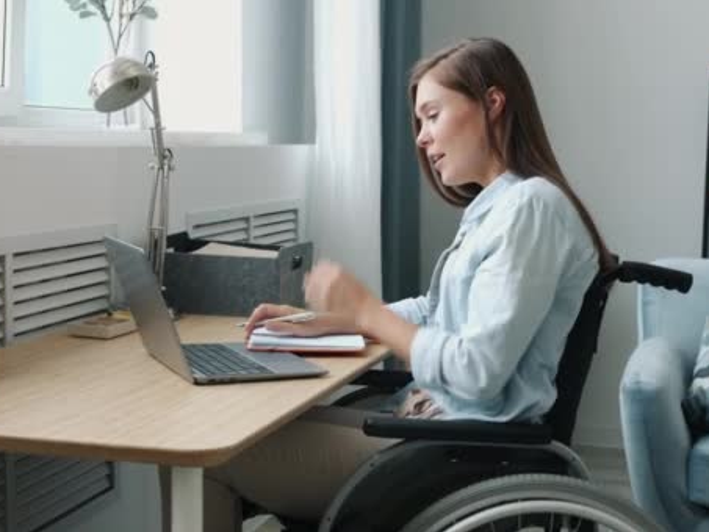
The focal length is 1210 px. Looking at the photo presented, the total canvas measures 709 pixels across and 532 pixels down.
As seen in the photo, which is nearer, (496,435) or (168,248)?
(496,435)

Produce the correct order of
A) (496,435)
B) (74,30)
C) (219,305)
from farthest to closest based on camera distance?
(74,30), (219,305), (496,435)

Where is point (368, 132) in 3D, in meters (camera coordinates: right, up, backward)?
(0.04, 0.37, -3.39)

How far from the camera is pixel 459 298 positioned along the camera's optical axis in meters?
1.74

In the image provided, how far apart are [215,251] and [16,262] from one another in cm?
47

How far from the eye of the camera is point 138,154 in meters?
2.49

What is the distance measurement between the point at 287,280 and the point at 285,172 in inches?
39.8

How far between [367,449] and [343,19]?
5.98ft

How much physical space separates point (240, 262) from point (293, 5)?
1.17 m

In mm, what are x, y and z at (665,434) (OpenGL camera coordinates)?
(634, -342, -2480)

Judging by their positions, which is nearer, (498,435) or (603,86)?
(498,435)

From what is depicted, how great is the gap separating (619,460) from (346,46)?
1.61m

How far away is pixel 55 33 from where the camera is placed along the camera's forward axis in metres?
2.81

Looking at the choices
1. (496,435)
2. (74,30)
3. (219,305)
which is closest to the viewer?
(496,435)

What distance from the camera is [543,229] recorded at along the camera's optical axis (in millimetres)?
1643

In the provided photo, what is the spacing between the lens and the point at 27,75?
272 centimetres

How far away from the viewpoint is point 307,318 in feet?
6.72

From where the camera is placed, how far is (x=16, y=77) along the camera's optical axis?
8.51 feet

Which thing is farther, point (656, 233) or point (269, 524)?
point (656, 233)

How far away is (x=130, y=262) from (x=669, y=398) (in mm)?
1206

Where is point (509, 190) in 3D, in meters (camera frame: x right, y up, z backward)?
(0.22, 0.11, -1.72)

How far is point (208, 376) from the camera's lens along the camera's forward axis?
1.73 meters

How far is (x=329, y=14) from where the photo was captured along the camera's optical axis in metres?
3.30
